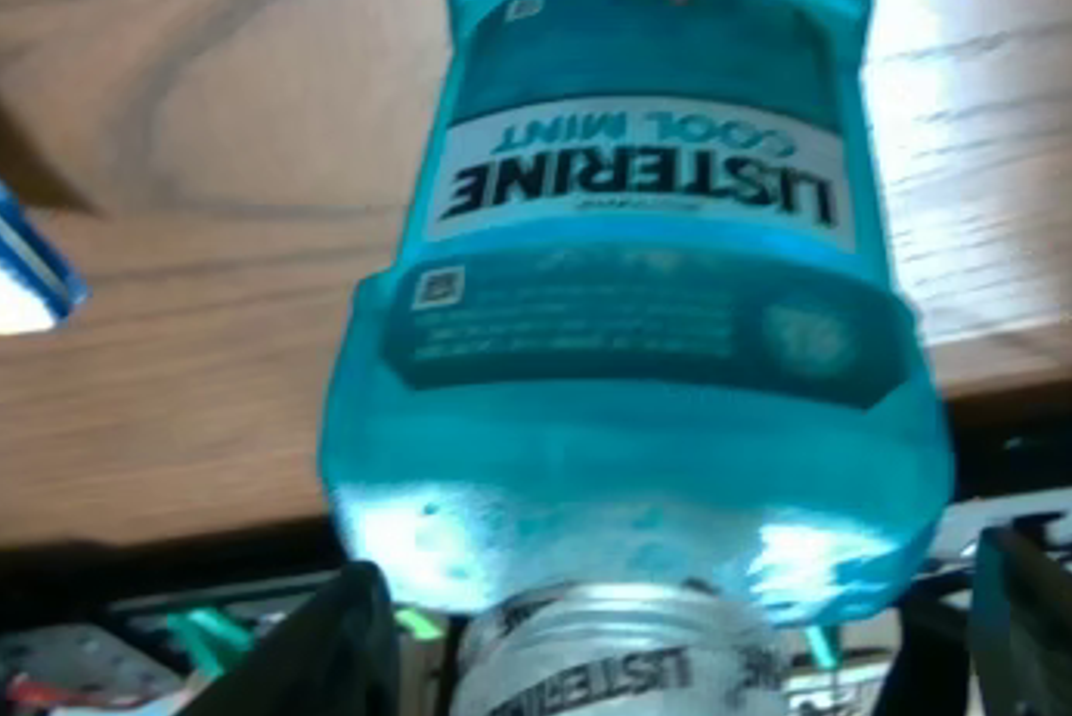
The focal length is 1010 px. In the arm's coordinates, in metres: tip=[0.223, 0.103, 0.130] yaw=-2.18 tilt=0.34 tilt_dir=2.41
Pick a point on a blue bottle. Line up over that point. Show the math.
Blue bottle: at (633, 401)
Spot straight below the gripper: (651, 631)
Error right in the picture ≈ -0.003 m
Error up in the picture ≈ 0.010 m
Picture right, in the arm's axes = (cos(yaw), sin(yaw)) = (cos(-2.18), sin(-2.18)) = (-0.572, -0.820)
Picture up, in the arm's axes = (-sin(yaw), cos(yaw)) = (0.820, -0.572)
Move = error right * picture right + error up * picture up = -0.003 * (-0.572, -0.820) + 0.010 * (0.820, -0.572) = (0.010, -0.003) m
New position = tip + move = (0.223, 0.103) + (0.010, -0.003) = (0.233, 0.100) m
Distance to move = sqrt(0.010^2 + (-0.003)^2) = 0.010 m
Lined up to begin with (within 0.02 m)? 0.010 < 0.02, so yes
